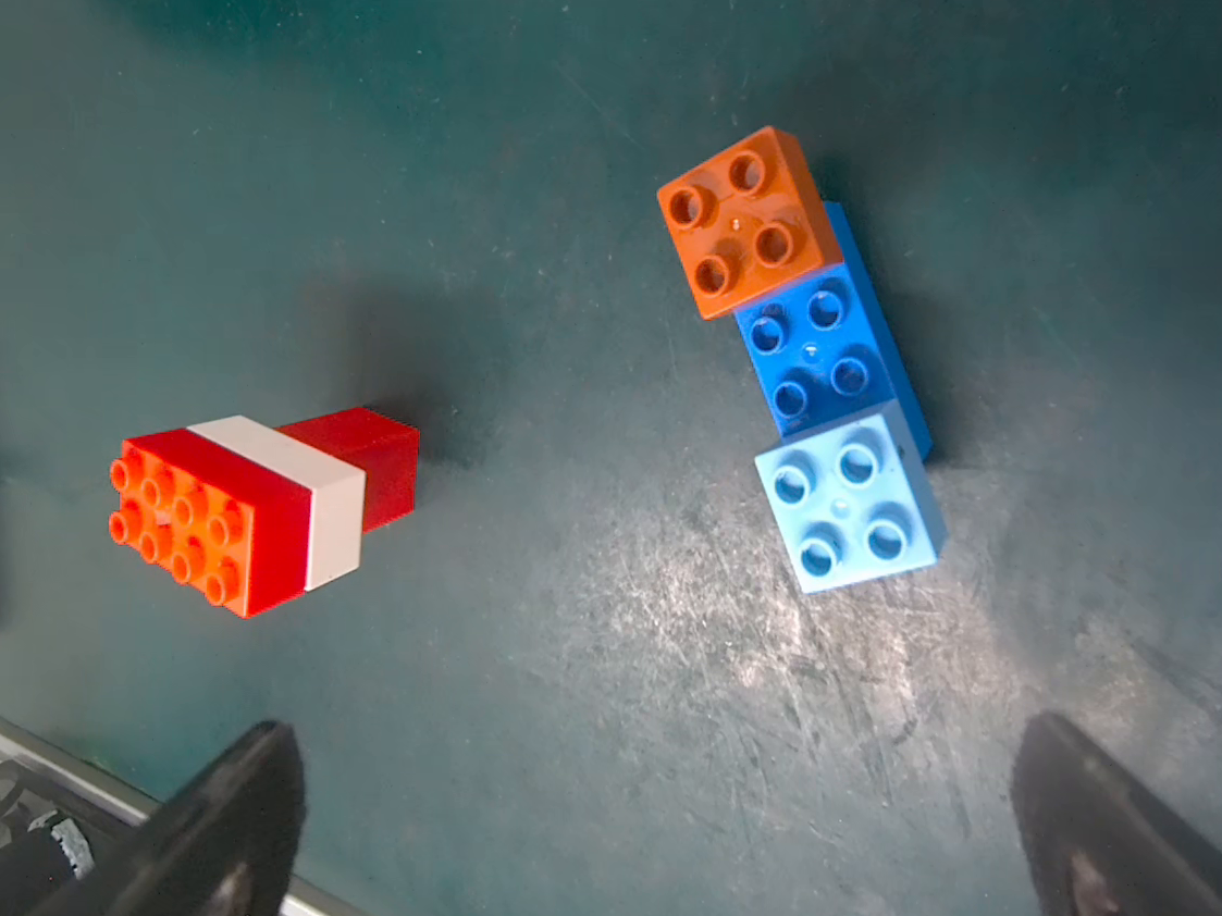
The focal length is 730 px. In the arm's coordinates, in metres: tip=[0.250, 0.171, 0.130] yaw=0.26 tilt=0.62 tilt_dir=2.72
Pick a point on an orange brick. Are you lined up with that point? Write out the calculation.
Orange brick: pixel (744, 212)
Where the gripper would land, going straight down: (805, 568)
Offset right in the image ≈ -0.017 m
Offset up in the image ≈ 0.075 m
Image right, in the arm's axes = (cos(yaw), sin(yaw)) = (cos(0.26), sin(0.26)) = (0.966, 0.257)
Image up, in the arm's axes = (-sin(yaw), cos(yaw)) = (-0.257, 0.966)
Move = offset right × image right + offset up × image up = -0.017 × (0.966, 0.257) + 0.075 × (-0.257, 0.966) = (-0.036, 0.068) m
Target = tip + move = (0.250, 0.171) + (-0.036, 0.068) = (0.214, 0.239) m
Length of the move = √((-0.036)² + 0.068²) = 0.077 m
Lined up (within 0.02 m)? 0.077 ≥ 0.02, so no
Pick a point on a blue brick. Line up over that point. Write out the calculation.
Blue brick: pixel (853, 503)
Where the gripper would land, going straight down: (805, 568)
Offset right in the image ≈ 0.009 m
Offset up in the image ≈ 0.015 m
Image right, in the arm's axes = (cos(yaw), sin(yaw)) = (cos(0.26), sin(0.26)) = (0.966, 0.257)
Image up, in the arm's axes = (-sin(yaw), cos(yaw)) = (-0.257, 0.966)
Move = offset right × image right + offset up × image up = 0.009 × (0.966, 0.257) + 0.015 × (-0.257, 0.966) = (0.005, 0.017) m
Target = tip + move = (0.250, 0.171) + (0.005, 0.017) = (0.255, 0.188) m
Length of the move = √(0.005² + 0.017²) = 0.018 m
Lined up before moving (within 0.02 m)? 0.018 < 0.02, so yes
